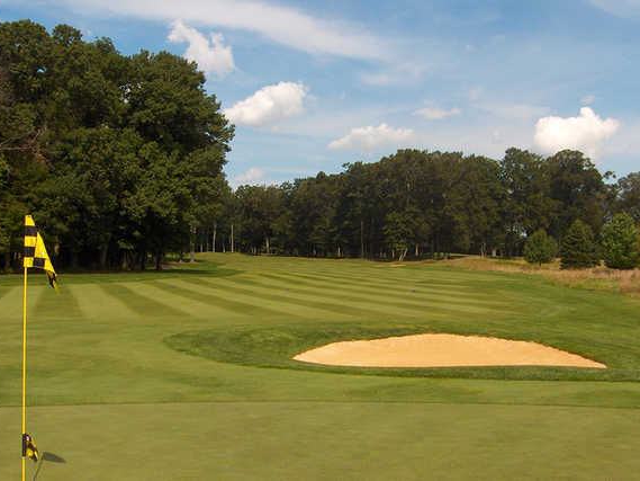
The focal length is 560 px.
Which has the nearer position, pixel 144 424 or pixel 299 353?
pixel 144 424

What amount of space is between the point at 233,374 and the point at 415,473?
656 centimetres

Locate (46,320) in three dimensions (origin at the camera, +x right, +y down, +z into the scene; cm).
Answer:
(-932, 272, 1933)

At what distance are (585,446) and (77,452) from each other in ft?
17.7

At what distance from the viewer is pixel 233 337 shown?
1613 cm

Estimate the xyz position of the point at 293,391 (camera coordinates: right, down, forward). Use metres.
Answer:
(-0.46, 2.56, 9.57)

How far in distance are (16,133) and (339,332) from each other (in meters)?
36.6

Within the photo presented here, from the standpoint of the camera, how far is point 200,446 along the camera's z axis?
612 cm

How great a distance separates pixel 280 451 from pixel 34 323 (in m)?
15.2

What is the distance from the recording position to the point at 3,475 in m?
5.15

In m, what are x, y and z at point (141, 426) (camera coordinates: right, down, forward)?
(-2.22, 2.30, 7.03)

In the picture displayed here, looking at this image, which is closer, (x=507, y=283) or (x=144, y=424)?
(x=144, y=424)

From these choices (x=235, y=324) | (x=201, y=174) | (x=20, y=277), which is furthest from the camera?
(x=201, y=174)

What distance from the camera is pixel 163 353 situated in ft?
44.1

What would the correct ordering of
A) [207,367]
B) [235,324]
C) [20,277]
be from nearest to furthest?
[207,367] → [235,324] → [20,277]

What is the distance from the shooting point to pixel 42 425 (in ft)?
23.5

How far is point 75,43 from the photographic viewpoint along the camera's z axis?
47375 mm

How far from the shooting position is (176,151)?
46.0m

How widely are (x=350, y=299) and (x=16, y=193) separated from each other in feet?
98.1

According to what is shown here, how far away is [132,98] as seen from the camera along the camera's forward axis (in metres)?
46.9

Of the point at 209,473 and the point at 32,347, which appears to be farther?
the point at 32,347

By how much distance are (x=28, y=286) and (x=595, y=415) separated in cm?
3170

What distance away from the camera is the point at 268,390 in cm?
965
